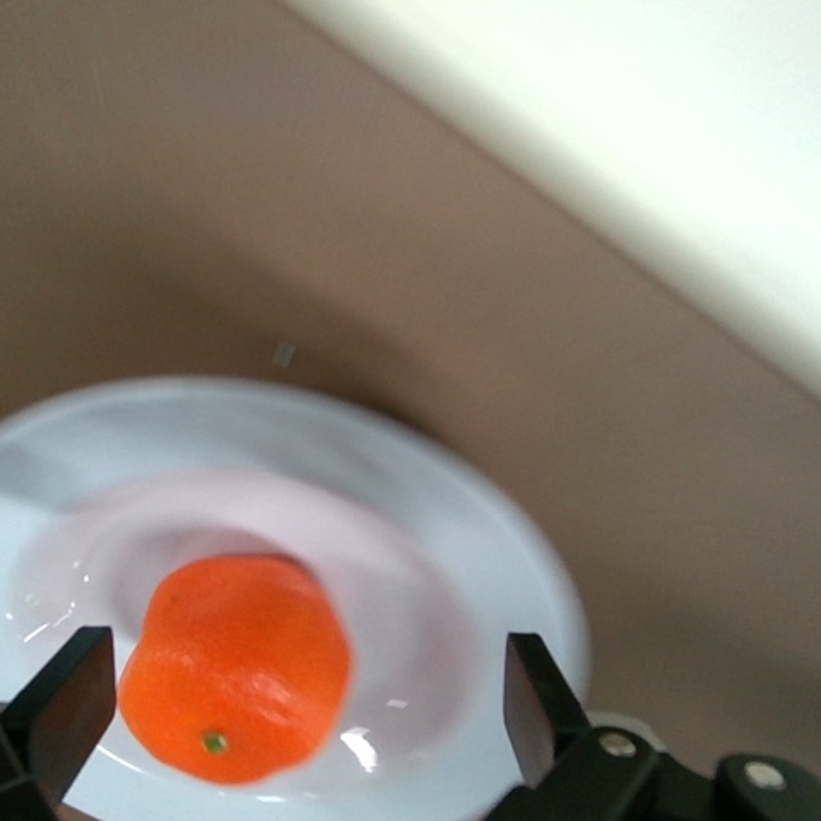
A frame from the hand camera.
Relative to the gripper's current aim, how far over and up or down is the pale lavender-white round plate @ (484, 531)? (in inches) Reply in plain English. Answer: The lateral and vertical move bringing the gripper in line with the pale lavender-white round plate @ (484, 531) is 2.0 inches to the right and 1.0 inches up.
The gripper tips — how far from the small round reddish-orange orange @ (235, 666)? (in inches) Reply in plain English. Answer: Measured at the fingertips, my distance to the small round reddish-orange orange @ (235, 666) is 1.5 inches.
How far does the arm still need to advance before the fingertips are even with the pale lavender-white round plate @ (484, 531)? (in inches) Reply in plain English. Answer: Counting only the direction the gripper points, the pale lavender-white round plate @ (484, 531) is ahead of the jaw tips by 1.4 inches.
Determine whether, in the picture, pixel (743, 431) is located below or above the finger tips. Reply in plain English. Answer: Pixel (743, 431) appears above the finger tips in the picture.
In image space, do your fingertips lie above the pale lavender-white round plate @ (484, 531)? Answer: No.
